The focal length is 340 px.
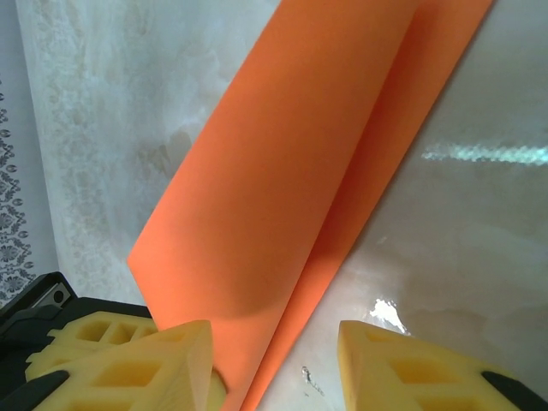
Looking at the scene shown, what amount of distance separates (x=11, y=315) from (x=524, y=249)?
17.9 cm

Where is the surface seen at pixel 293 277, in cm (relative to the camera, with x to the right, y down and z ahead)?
(0.6, 2.2, 11.0)

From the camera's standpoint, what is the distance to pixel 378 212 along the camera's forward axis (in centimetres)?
9.6

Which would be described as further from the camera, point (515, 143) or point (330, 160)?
point (330, 160)

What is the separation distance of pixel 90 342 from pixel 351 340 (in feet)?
0.310

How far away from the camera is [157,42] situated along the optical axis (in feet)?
0.591

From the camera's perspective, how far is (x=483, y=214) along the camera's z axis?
76 millimetres

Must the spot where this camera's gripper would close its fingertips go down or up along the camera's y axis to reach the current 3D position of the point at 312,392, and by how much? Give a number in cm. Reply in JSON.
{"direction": "down", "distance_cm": 3.6}

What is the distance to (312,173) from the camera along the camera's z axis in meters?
0.096

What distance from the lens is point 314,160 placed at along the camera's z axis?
3.71 inches

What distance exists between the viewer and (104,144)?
0.278 m

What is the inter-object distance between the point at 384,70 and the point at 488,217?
0.043 metres

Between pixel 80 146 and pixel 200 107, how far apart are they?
0.251 meters

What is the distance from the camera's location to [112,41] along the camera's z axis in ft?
0.754

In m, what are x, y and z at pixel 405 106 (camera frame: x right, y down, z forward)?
(0.033, -0.026, 0.084)

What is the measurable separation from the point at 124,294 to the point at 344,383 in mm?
269

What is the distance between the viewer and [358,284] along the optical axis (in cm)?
10.5

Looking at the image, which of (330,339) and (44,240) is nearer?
(330,339)

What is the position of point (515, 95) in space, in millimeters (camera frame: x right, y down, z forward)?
(49, -23, 68)

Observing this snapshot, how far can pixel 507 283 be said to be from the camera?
2.92 inches

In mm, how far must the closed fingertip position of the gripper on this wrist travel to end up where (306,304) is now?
29

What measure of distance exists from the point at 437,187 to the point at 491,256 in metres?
0.020

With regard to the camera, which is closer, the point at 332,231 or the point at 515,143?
the point at 515,143

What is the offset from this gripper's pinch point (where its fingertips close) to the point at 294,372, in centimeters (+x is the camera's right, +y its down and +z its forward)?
(0.8, 3.0, 4.2)

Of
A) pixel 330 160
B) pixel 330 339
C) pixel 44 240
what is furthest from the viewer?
pixel 44 240

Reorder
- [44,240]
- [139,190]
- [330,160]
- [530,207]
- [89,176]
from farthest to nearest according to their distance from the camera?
[44,240], [89,176], [139,190], [330,160], [530,207]

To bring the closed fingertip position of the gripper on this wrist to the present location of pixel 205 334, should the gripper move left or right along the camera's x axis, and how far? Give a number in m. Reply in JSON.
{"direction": "left", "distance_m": 0.018}
